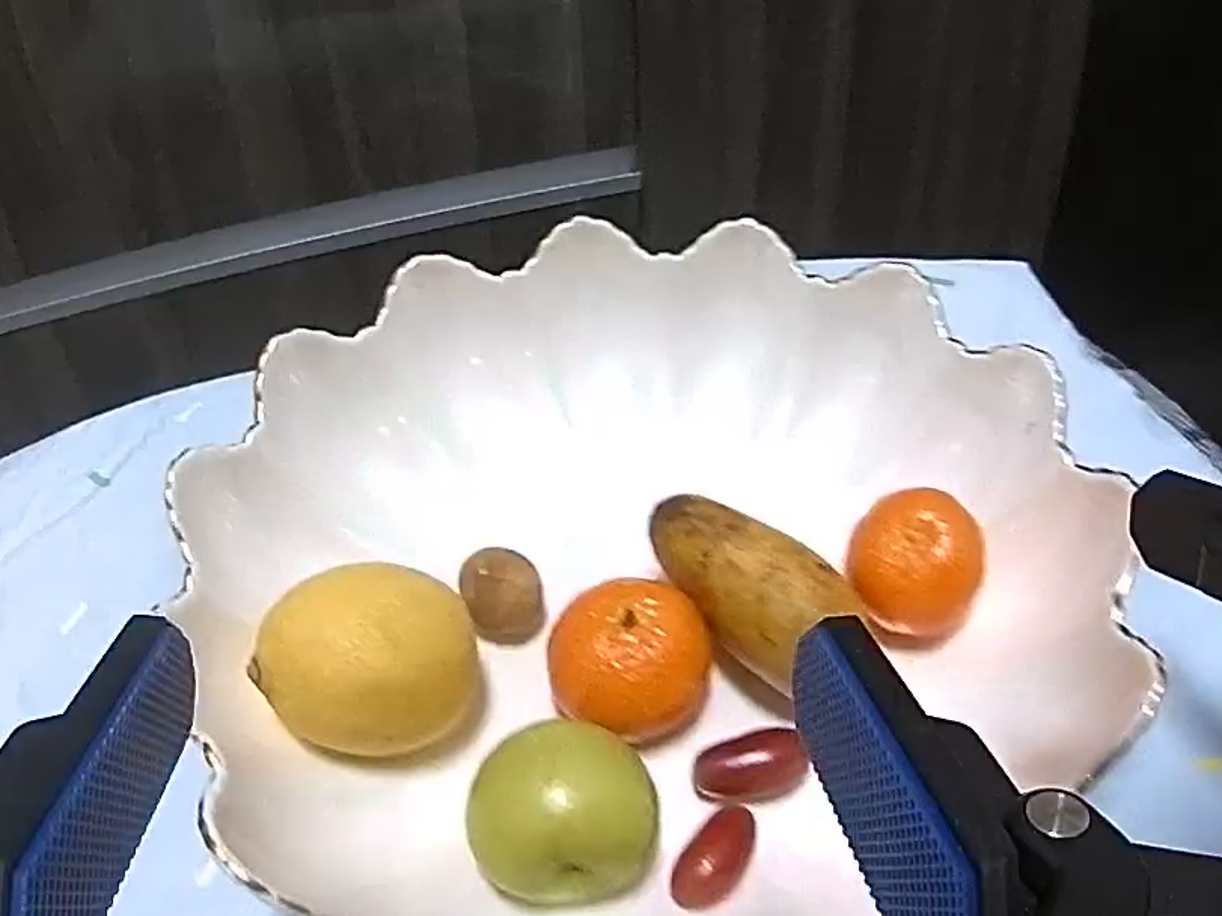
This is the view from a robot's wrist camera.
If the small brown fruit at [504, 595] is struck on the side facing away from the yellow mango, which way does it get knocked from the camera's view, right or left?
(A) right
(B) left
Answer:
(A)
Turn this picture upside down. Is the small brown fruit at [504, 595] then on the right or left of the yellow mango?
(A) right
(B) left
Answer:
(A)
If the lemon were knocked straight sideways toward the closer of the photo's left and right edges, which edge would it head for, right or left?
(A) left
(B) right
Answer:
(A)
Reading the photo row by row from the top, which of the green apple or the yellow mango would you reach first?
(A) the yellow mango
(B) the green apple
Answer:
(A)
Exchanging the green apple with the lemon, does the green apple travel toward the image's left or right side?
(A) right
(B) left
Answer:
(B)
